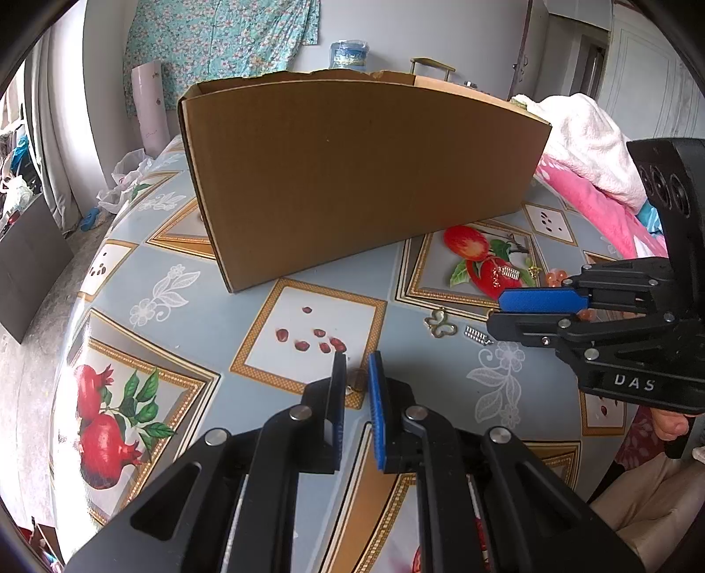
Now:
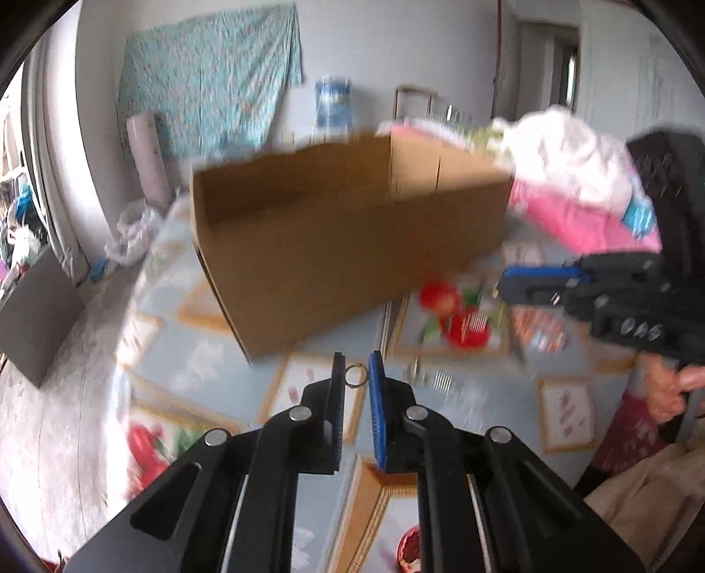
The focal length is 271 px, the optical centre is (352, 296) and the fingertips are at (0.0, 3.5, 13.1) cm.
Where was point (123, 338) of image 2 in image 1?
[91, 269]
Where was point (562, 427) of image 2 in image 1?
[598, 406]
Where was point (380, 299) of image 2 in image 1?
[397, 238]
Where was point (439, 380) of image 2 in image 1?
[470, 333]
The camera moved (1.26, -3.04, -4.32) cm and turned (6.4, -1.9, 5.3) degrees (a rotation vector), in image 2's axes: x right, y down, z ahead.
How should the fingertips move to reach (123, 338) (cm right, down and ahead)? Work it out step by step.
Match in image 1: (91, 269)
Lens distortion: too large to triangulate
Estimated depth: about 20.8 cm
Right of the camera: about -24.2 cm
Down from the camera: about 4.4 cm
Offset = (right, down, depth) - fingertips = (-24.2, 4.4, 20.8) - (0.0, 3.5, 13.1) = (-24.2, 0.9, 7.7) cm
Between the fingers? no
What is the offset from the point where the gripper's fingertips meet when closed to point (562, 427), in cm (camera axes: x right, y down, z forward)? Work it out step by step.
Match in image 1: (598, 406)
Lens distortion: too large to triangulate
Estimated depth: about 14.0 cm
Right of the camera: about 15.9 cm
Down from the camera: about 9.9 cm
Offset = (right, down, depth) - fingertips = (15.9, 9.9, 14.0) - (0.0, 3.5, 13.1) = (15.9, 6.4, 0.9) cm
Between the fingers? no
